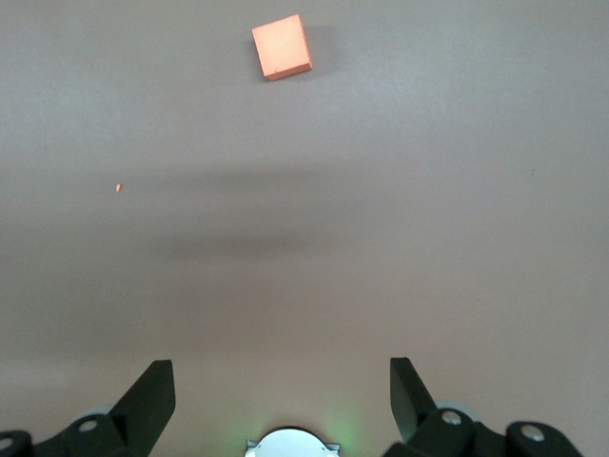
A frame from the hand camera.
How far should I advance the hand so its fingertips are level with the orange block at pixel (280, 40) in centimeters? Approx. 35.1 cm.
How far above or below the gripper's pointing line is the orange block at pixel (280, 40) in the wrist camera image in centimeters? 27.0 cm up.
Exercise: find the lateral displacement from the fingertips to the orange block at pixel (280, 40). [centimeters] 2.1 cm to the left.
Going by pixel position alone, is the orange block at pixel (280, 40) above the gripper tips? Yes.
